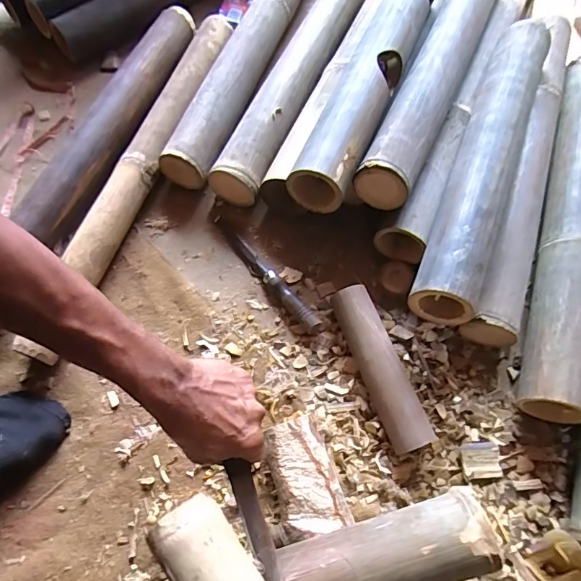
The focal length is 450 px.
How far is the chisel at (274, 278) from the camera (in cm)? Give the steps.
Endpoints: (218, 222), (319, 330)
True size ≈ 22.1 cm
Size in the image = √((319 − 218)² + (330 − 222)²) = 148 px
Distance = focal length × true size ÷ size in the image = 450 × 22.1 ÷ 148 = 67.2 cm
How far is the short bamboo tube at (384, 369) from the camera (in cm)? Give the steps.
Endpoints: (341, 289), (418, 449)
True size ≈ 23.5 cm
Size in the image = √((418 − 341)² + (449 − 289)²) = 178 px
Distance = focal length × true size ÷ size in the image = 450 × 23.5 ÷ 178 = 59.4 cm
